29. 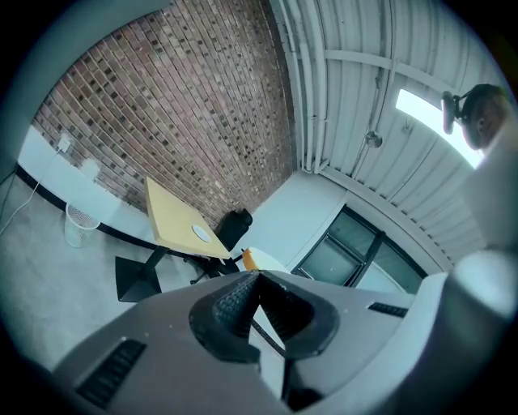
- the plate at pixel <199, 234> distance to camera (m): 0.74
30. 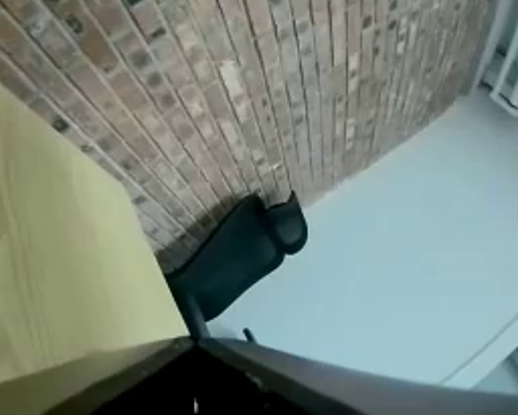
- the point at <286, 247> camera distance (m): 1.45
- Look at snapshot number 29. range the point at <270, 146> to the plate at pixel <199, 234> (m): 1.52
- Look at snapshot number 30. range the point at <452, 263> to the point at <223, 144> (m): 1.29
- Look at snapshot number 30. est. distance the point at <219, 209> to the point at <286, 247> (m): 0.40
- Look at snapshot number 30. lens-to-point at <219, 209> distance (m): 1.26
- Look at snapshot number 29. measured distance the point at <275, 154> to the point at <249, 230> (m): 1.37
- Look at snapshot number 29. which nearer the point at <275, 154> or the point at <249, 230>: point at <275, 154>
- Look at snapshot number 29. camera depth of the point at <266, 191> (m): 2.23
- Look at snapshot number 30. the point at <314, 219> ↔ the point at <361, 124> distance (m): 0.58
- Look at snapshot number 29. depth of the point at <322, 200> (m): 2.12
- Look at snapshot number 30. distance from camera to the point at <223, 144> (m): 0.97
